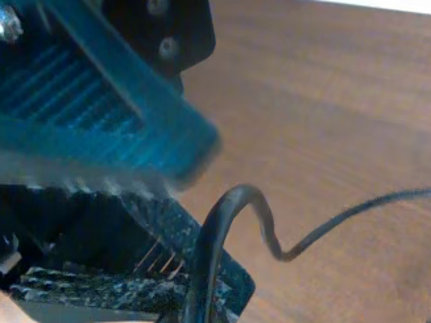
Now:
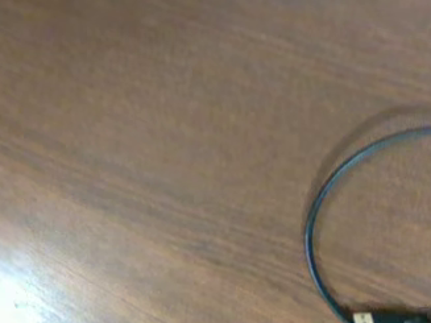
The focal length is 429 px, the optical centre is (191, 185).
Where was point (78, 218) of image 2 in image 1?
out of view
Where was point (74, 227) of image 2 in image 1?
out of view
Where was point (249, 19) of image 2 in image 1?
[397, 188]
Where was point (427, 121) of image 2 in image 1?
out of view
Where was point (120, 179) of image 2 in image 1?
[267, 306]
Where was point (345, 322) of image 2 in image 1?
out of view
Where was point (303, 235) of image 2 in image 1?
out of view
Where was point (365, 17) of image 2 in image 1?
out of view
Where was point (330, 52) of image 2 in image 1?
out of view
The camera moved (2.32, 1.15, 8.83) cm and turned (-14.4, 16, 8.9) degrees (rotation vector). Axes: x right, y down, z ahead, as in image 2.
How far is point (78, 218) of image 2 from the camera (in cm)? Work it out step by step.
Match in image 1: out of view, so can't triangulate
Estimated depth ~ 38.7 cm
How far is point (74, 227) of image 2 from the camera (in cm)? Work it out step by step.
Match in image 1: out of view, so can't triangulate
Estimated depth ~ 38.6 cm
